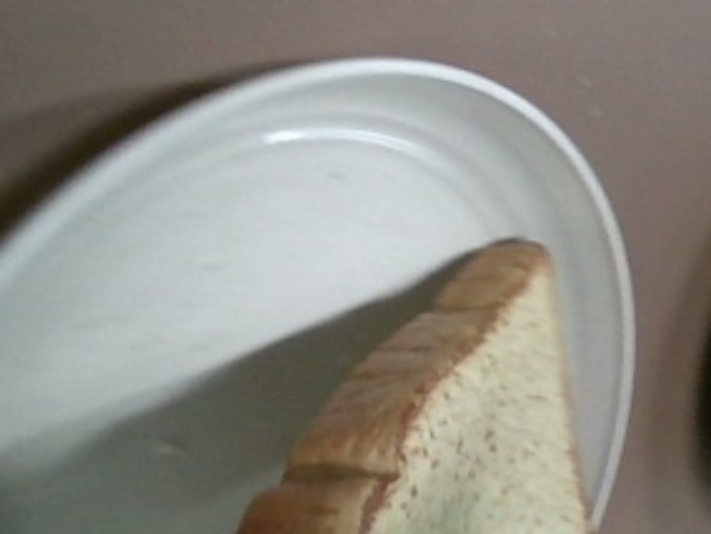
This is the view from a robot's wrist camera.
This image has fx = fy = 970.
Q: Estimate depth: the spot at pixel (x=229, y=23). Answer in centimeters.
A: about 19.6 centimeters
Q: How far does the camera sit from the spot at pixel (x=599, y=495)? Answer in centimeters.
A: about 30.0 centimeters
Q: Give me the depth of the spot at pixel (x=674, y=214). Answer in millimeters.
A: about 320 millimeters
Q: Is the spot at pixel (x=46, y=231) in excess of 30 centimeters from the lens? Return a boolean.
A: false
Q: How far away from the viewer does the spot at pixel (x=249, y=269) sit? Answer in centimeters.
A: about 20.7 centimeters
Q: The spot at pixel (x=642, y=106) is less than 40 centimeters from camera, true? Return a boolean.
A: true
